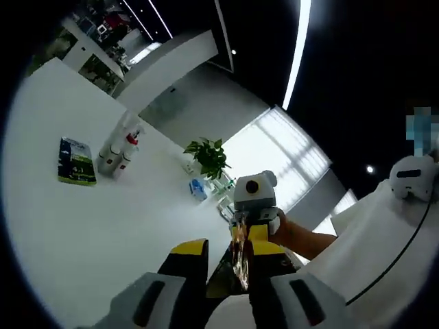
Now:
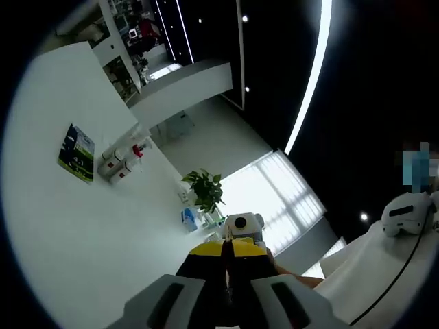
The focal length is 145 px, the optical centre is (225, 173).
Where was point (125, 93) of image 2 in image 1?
[109, 85]
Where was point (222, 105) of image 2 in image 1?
[211, 72]
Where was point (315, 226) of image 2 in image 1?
[322, 178]
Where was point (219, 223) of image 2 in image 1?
[229, 187]
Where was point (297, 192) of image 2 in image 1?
[301, 146]
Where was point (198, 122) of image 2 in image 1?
[189, 92]
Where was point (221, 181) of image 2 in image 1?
[223, 146]
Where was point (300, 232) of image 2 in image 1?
[308, 186]
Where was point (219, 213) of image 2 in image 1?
[227, 177]
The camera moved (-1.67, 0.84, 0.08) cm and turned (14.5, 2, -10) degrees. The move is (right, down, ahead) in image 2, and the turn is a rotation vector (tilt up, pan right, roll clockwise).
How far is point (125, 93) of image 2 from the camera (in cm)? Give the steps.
Same point in image 1: (109, 85)
Lens distortion: too large to triangulate
Depth by eye ≈ 229.0 cm
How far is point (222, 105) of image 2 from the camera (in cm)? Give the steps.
Same point in image 1: (211, 72)
Lens distortion: too large to triangulate
Depth by eye ≈ 351.4 cm
